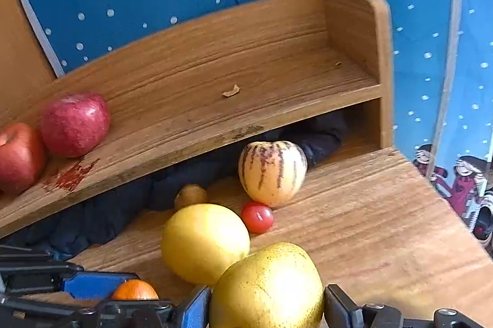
Someone says the striped melon is farther from the camera than the large yellow fruit at <267, 301>. Are they right? -> yes
If this image loads line by line from the top down, which of the striped melon or the large yellow fruit at <267, 301> appears on screen first? -> the striped melon
Advising a photographer using on-camera flash on two matching objects: which risks being underexposed, the striped melon or the large yellow fruit at <267, 301>? -> the striped melon
